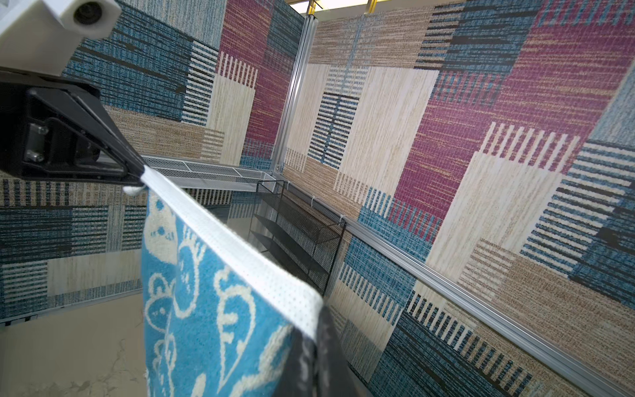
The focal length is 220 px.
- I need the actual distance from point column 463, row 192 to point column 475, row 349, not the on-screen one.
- roughly 32.7 centimetres
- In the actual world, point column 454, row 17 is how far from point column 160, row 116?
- roughly 77.3 centimetres
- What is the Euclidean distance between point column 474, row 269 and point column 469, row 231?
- roughly 7.7 centimetres
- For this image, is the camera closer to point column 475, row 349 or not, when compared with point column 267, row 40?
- yes
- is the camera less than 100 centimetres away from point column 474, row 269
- yes
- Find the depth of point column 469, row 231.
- roughly 49.2 centimetres
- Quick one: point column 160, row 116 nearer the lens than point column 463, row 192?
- no
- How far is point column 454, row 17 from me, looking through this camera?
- roughly 50.2 centimetres
